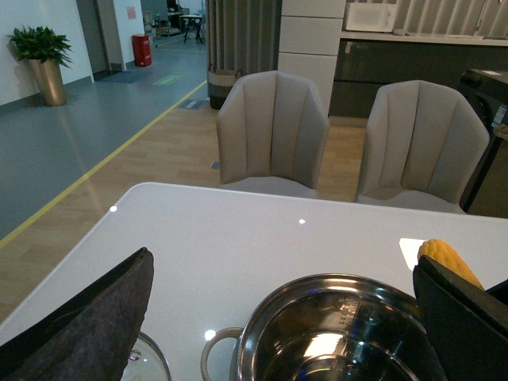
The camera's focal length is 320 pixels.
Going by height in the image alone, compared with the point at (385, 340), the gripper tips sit higher.
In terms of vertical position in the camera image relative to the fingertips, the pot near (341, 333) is further down.
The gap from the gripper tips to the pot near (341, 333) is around 0.344 meters.
